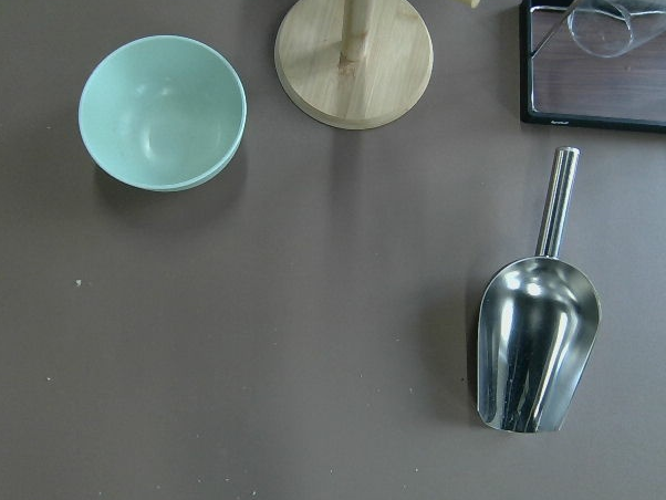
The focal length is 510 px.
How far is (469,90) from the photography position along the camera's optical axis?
48.8cm

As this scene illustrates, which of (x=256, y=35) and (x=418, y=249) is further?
(x=256, y=35)

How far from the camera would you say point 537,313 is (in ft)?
1.401

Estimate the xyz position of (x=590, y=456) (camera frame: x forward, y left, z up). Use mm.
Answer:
(431, -216, -173)

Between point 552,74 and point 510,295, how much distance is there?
0.735 ft

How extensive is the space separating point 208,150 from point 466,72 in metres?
0.256

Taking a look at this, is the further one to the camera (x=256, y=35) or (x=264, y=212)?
(x=256, y=35)

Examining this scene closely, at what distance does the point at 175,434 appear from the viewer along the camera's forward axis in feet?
1.385

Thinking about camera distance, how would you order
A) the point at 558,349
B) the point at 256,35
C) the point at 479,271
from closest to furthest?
the point at 558,349 → the point at 479,271 → the point at 256,35

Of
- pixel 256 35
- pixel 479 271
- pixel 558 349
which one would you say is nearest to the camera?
pixel 558 349

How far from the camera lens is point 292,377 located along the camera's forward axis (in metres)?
0.434

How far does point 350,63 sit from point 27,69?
0.993 ft

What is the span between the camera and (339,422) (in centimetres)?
42.9

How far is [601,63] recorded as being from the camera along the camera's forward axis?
0.494 meters

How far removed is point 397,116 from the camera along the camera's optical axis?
476 mm

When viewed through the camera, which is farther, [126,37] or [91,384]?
[126,37]

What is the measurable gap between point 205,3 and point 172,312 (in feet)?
0.979

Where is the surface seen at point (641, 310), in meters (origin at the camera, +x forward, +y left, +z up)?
(0.455, -0.273, -0.053)

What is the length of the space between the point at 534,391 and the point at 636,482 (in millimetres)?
120

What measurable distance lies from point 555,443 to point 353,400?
17.3 centimetres

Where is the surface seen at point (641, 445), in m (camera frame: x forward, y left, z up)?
(0.434, -0.260, -0.165)

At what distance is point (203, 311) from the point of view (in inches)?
17.38

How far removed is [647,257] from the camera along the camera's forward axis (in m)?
0.464
